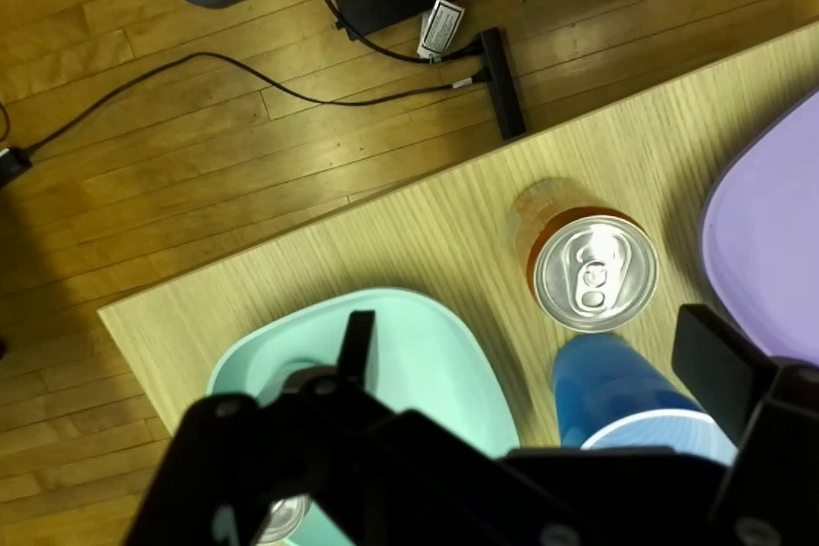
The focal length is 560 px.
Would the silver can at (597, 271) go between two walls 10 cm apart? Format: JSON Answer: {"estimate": true}
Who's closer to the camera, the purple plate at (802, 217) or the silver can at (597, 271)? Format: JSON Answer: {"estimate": "silver can"}
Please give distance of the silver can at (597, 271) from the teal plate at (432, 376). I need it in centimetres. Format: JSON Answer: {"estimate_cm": 16.7}
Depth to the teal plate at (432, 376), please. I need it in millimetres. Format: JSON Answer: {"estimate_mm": 374}
